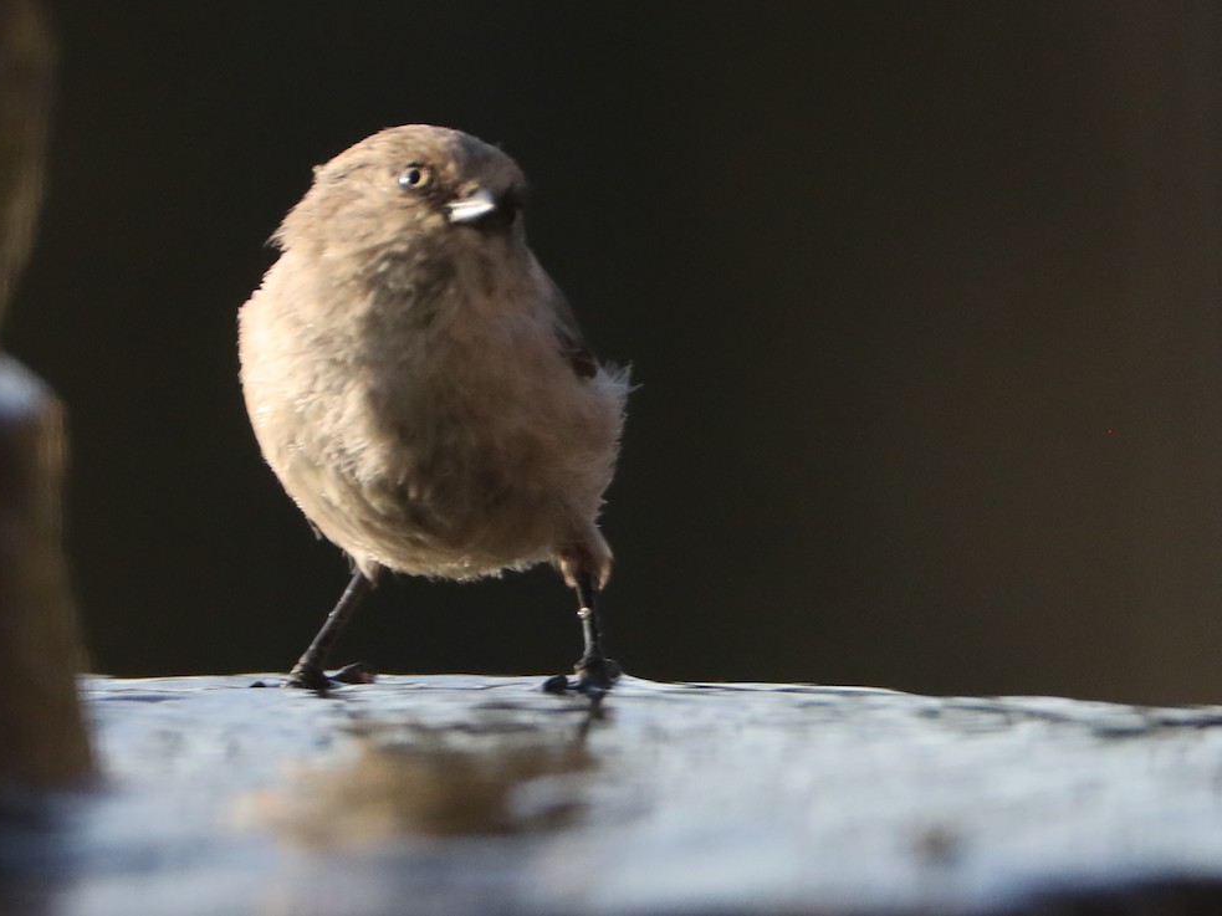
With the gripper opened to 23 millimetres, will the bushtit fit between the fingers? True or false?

False.

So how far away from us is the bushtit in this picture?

It's roughly 364 millimetres from the lens.

